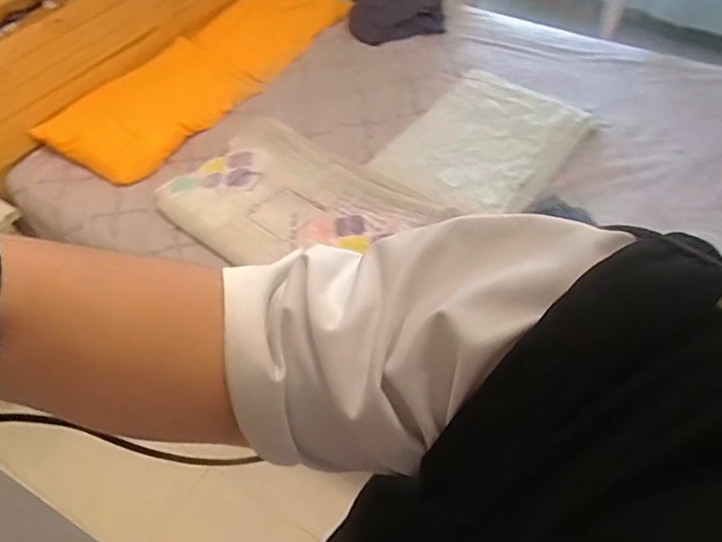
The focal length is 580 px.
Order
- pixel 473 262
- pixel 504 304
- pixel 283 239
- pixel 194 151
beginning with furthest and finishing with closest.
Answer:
pixel 194 151 → pixel 283 239 → pixel 473 262 → pixel 504 304

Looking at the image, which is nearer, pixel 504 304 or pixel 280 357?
pixel 504 304

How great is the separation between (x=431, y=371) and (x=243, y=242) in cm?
124.4

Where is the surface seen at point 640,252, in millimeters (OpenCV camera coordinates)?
(125, -8, 259)

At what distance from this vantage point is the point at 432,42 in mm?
2275

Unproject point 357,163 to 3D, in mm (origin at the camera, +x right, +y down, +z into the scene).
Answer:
(-11, -326, 1757)

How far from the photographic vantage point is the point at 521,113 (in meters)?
1.823

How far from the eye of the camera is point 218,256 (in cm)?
159.3

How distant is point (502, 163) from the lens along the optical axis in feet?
5.544

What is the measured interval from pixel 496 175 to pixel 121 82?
118.7cm

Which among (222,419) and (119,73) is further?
(119,73)

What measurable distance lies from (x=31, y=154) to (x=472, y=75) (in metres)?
1.469

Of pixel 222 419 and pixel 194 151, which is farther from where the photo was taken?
pixel 194 151

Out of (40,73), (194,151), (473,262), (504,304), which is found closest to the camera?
(504,304)

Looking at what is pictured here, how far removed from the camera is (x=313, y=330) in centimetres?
31.7

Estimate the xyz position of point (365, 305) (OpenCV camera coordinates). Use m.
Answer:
(0.002, 0.019, 0.321)

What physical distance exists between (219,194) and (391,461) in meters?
1.386

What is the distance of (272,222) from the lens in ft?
5.122

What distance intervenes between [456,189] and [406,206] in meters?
0.149

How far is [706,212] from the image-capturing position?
162.4 cm

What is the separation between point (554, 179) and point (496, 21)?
0.831m

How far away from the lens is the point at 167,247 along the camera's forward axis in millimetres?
1561

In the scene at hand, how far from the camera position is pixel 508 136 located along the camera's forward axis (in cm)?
175.8
